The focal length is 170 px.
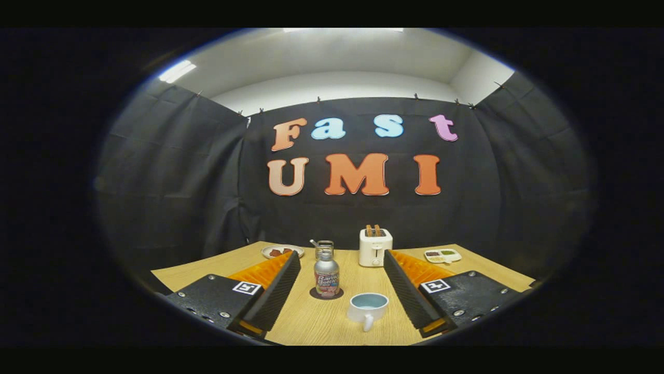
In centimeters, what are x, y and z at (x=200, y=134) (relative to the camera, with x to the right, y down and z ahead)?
(-92.7, -46.5, 81.8)

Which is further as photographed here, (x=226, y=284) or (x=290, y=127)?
(x=290, y=127)

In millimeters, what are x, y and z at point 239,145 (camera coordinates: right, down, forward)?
(-765, -447, 1156)

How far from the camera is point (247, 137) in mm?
1154

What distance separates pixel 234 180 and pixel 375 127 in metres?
1.084

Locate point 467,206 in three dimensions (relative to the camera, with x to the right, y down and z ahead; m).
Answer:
(0.749, 0.082, 0.755)

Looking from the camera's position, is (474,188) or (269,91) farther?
(269,91)

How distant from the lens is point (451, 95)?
3.163 ft

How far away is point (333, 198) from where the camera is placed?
96.9 cm

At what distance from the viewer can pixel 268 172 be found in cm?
108.8

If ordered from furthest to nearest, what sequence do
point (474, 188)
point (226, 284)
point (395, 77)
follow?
point (395, 77) > point (474, 188) > point (226, 284)

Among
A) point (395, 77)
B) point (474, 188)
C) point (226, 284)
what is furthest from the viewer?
point (395, 77)

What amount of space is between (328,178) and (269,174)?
42.4 cm

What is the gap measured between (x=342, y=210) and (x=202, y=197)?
0.931 m

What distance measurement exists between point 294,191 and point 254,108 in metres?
1.078

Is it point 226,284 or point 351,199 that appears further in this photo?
point 351,199

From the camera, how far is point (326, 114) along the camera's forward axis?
97.6 centimetres

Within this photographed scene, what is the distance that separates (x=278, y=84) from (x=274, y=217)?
1413 mm

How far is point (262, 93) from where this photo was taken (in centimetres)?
129.0

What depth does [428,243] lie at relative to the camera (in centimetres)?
82.1

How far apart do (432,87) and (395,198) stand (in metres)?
1.211

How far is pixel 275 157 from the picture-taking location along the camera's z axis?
1073 millimetres

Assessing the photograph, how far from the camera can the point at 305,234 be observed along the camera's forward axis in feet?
3.349
